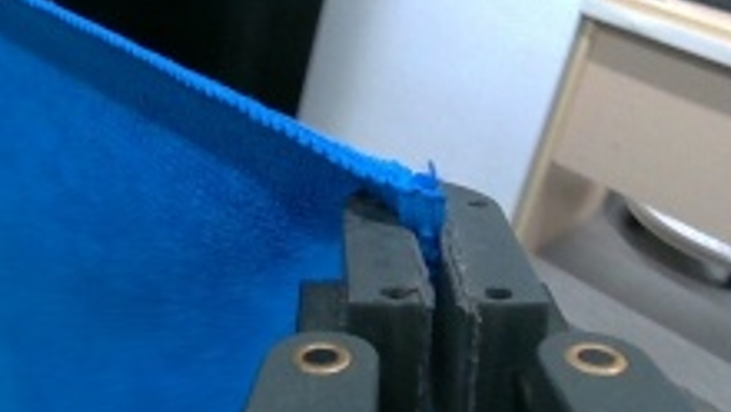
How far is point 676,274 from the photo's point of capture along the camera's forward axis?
2009 mm

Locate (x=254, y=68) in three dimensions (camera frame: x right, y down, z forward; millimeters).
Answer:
(-284, -351, 1826)

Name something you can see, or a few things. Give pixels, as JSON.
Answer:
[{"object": "cloth", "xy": [61, 280]}]

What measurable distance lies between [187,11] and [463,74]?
0.69m

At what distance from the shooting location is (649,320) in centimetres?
178.7

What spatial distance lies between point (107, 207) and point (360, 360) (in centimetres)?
12.5

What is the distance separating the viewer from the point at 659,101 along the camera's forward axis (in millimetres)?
1539

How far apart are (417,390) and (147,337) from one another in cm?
11.2

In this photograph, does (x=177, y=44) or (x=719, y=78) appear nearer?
(x=719, y=78)

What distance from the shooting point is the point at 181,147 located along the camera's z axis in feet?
0.47

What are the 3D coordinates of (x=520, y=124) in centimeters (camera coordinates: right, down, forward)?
(36.9, -19.6, 173.7)

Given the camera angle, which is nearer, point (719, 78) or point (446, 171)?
point (719, 78)

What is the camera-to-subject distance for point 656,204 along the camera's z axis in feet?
5.27

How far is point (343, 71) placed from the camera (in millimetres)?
2038

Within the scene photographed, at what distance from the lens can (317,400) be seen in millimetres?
62

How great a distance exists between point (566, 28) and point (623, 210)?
0.88 m

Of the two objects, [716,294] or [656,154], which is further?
[716,294]

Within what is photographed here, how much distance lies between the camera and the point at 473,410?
7.7 centimetres
